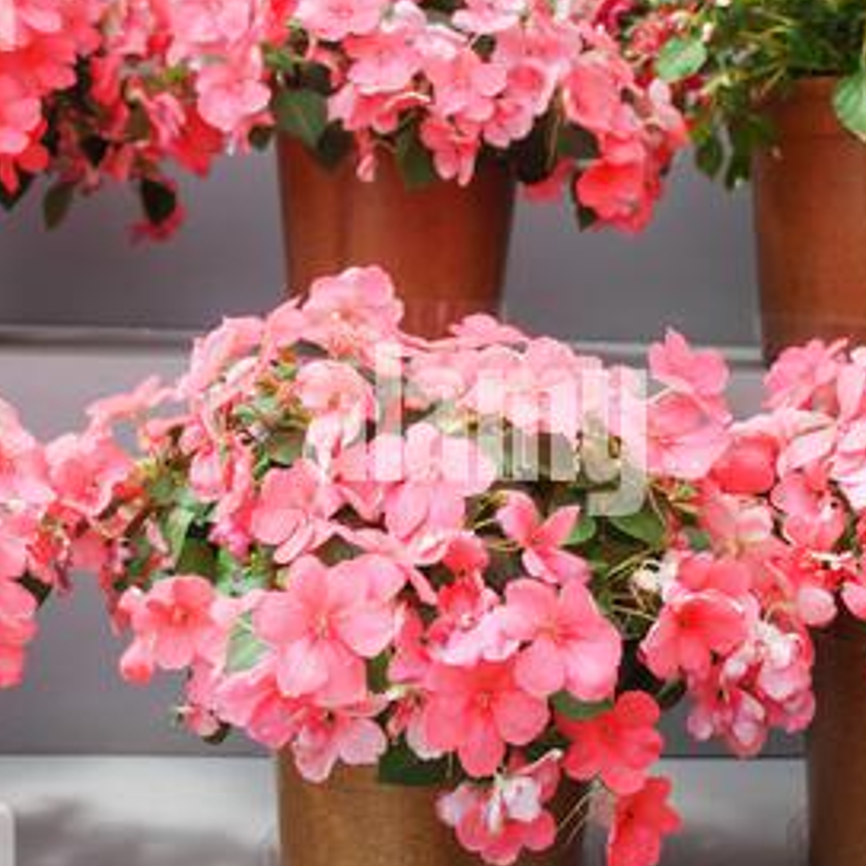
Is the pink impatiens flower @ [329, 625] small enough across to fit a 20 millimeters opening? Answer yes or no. no
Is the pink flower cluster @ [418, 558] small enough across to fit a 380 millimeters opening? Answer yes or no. yes
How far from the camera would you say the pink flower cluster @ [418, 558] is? 670 millimeters
